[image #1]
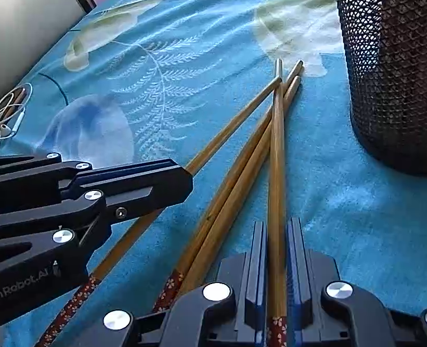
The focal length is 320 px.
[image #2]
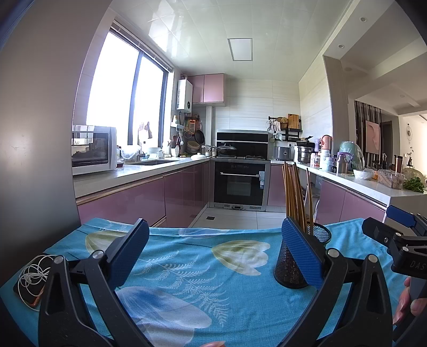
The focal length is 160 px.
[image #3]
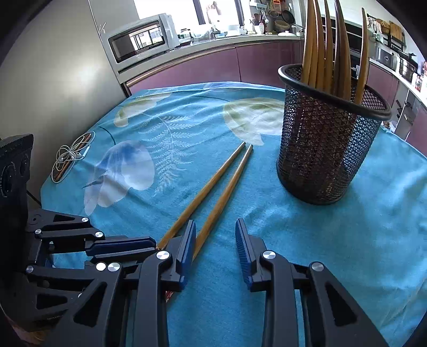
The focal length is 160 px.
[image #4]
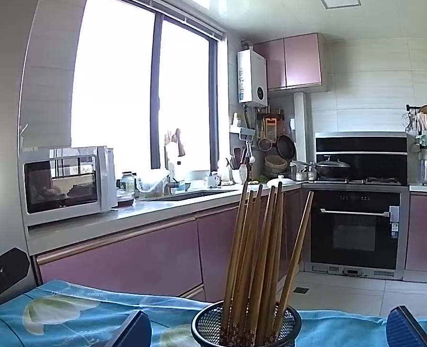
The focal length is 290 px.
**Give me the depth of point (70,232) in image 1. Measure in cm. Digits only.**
9.9

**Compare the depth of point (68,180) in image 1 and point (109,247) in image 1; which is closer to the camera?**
point (68,180) in image 1

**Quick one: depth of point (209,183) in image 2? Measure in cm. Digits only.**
254.3

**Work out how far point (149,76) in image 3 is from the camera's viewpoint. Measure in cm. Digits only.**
55.2

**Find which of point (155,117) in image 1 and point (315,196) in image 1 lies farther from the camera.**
point (155,117) in image 1

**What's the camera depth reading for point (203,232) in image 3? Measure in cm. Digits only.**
13.0

